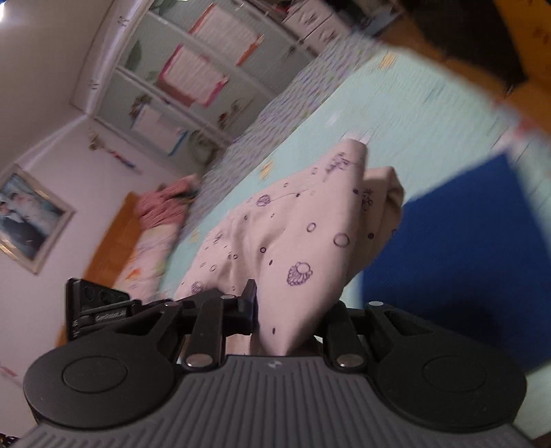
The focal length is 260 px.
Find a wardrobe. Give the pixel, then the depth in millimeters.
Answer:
[193,69], 2049 millimeters

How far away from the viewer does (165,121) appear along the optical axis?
244.2cm

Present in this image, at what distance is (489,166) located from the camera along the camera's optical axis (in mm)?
226

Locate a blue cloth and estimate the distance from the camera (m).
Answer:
(465,258), 0.212 m

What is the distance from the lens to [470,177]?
242mm

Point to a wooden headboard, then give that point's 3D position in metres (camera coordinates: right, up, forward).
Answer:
[114, 238], at (-1.359, -0.115, 1.835)

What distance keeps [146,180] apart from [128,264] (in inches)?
55.56

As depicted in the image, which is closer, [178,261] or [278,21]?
[178,261]

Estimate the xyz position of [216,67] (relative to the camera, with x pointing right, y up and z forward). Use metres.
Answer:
(-0.574, 1.480, 2.044)

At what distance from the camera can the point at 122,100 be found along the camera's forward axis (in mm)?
2212

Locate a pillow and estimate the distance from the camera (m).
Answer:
(148,255), 1.455 m

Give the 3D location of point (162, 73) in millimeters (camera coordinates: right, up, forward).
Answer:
(-1141, 1497, 2052)

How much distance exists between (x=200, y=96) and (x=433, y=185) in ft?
8.193

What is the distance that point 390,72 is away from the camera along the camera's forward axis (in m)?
0.557

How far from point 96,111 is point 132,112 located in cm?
52.1

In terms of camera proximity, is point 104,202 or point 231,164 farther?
point 104,202

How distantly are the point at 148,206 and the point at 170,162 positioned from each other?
1303mm

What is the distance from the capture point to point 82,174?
1.973 m

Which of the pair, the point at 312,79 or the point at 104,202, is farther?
the point at 104,202

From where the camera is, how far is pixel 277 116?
1.221 meters

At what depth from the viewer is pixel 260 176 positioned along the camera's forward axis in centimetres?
95.2
